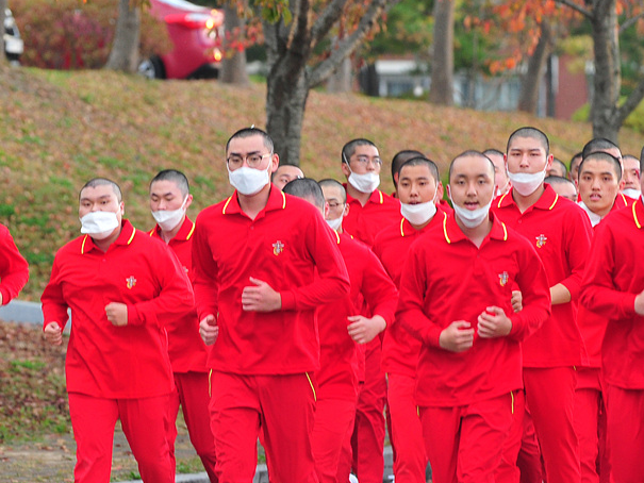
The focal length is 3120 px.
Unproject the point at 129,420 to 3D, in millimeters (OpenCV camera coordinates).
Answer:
(-1090, 1015, 17621)

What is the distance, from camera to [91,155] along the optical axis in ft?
146

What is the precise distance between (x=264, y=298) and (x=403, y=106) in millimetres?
47419

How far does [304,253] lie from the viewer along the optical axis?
50.0ft

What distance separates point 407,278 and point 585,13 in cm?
2378

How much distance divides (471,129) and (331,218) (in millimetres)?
40297

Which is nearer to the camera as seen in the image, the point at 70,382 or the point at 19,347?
the point at 70,382

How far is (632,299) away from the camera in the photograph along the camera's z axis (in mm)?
14480

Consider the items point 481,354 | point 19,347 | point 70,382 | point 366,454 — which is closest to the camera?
point 481,354

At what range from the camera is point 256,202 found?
15.3m

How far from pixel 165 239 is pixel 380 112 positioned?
130 feet

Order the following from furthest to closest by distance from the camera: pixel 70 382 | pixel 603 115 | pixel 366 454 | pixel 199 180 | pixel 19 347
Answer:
pixel 199 180 > pixel 603 115 > pixel 19 347 > pixel 366 454 > pixel 70 382

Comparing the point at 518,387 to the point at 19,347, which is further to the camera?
the point at 19,347

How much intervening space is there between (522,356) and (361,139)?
574cm

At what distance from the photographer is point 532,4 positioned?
4122cm

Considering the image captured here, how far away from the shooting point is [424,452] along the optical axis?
57.8ft

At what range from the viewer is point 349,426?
17210 millimetres

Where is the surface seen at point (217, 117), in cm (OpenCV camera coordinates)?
(-169, -200, 5039)

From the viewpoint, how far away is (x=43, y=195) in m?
39.8

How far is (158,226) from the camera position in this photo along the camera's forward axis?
19.5 metres

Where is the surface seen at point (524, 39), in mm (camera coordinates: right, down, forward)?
(5063, -5050, 78173)

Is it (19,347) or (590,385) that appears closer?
(590,385)

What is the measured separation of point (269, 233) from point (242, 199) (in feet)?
0.82
